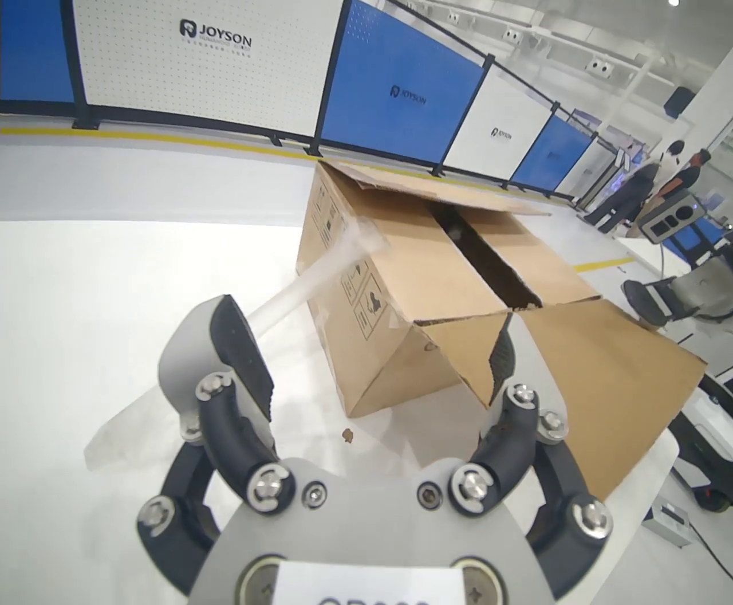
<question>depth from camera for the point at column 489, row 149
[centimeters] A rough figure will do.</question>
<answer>about 316 centimeters</answer>
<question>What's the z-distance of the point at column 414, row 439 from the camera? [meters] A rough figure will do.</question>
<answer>about 0.30 meters</answer>
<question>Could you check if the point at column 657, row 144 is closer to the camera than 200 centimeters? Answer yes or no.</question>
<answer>no</answer>
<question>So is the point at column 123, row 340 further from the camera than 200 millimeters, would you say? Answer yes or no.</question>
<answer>yes</answer>
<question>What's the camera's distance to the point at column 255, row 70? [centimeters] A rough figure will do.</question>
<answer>about 171 centimeters</answer>
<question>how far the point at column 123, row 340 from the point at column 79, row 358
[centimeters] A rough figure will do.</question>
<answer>about 4 centimeters</answer>
